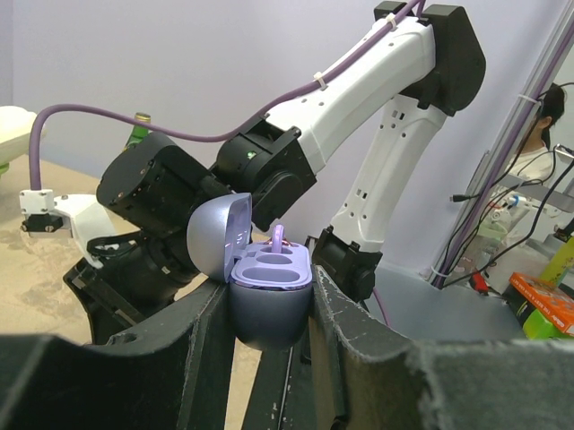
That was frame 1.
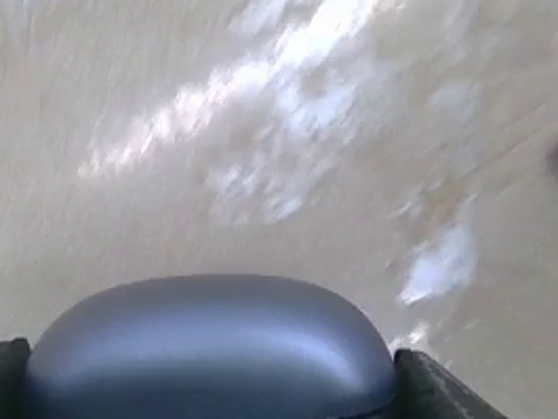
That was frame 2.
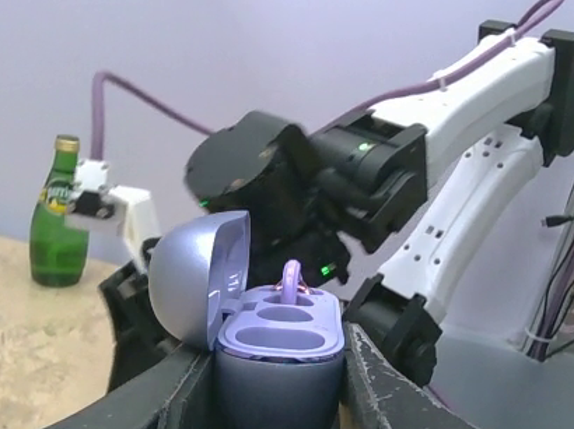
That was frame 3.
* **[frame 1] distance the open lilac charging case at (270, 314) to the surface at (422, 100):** 35.5cm
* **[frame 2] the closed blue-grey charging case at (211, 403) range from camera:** 12.3cm
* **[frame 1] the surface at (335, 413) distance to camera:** 7.4cm
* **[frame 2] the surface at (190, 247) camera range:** 20.2cm
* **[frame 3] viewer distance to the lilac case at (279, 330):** 11.6cm
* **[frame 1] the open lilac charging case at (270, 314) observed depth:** 10.6cm
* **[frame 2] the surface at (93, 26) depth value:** 20.2cm
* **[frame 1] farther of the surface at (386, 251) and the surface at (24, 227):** the surface at (386, 251)
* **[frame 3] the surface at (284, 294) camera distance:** 13.9cm
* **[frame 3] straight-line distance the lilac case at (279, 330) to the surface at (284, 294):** 2.3cm
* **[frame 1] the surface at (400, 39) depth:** 33.2cm
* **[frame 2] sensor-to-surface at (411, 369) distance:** 13.3cm
